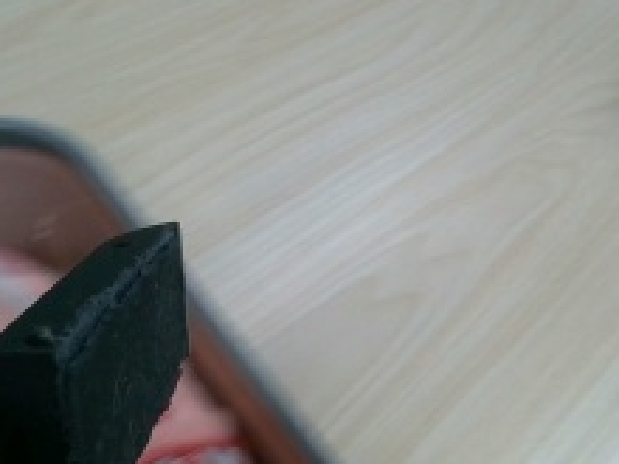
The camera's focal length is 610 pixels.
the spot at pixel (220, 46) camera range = 37 centimetres.
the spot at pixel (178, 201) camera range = 31 centimetres.
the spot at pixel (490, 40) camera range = 40 centimetres.
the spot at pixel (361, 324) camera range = 28 centimetres.
